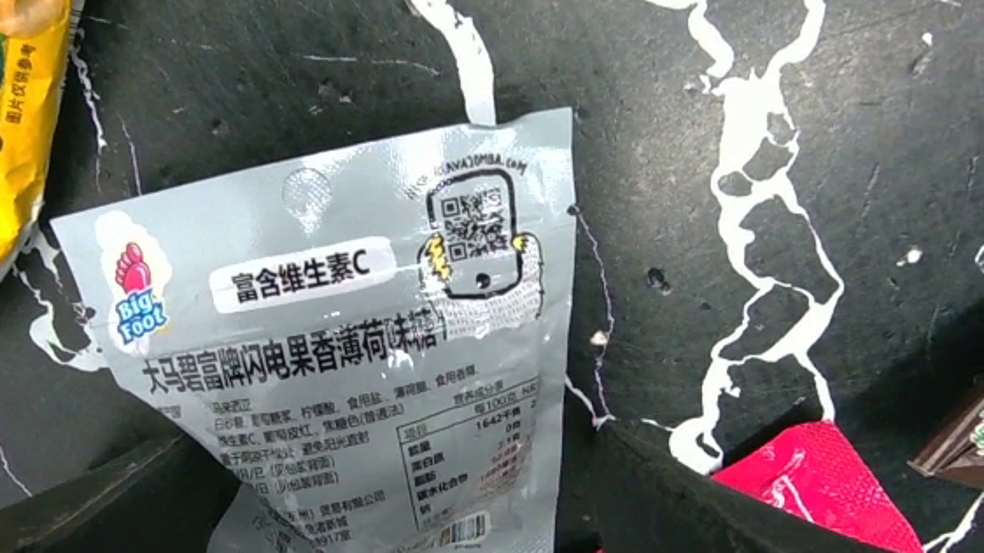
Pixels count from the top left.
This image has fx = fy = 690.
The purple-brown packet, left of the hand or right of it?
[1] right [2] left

[1] right

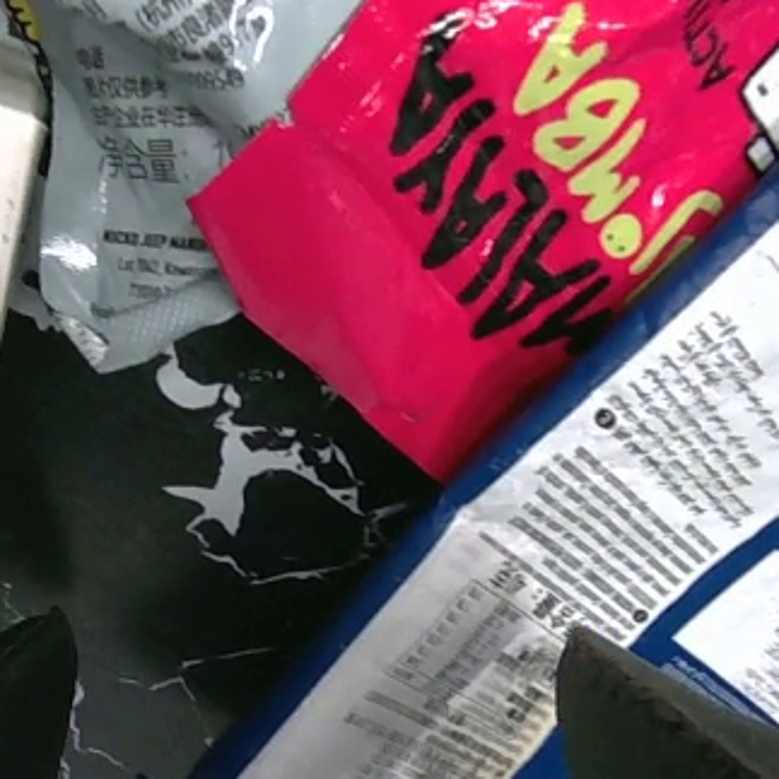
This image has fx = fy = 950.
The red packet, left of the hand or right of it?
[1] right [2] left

[1] right

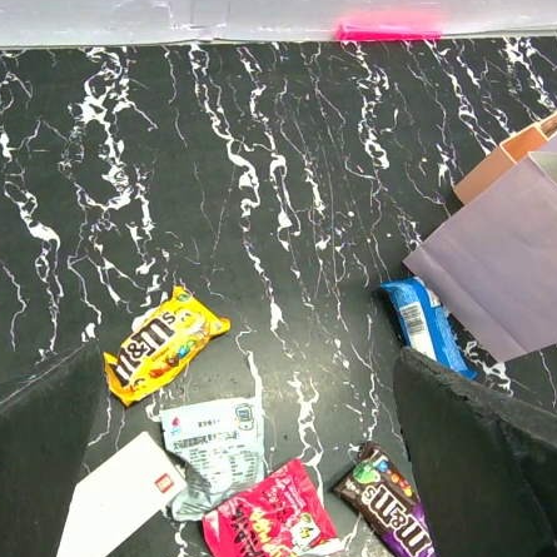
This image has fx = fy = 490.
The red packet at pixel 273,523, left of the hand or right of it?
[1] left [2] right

[2] right

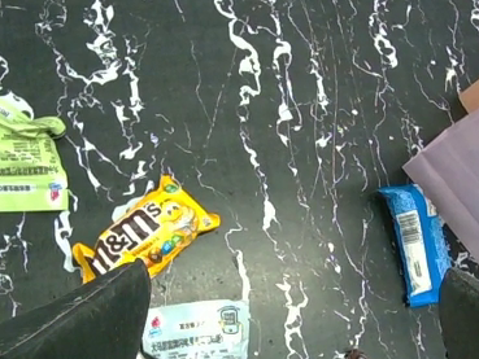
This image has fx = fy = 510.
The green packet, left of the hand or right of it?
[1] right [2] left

[2] left

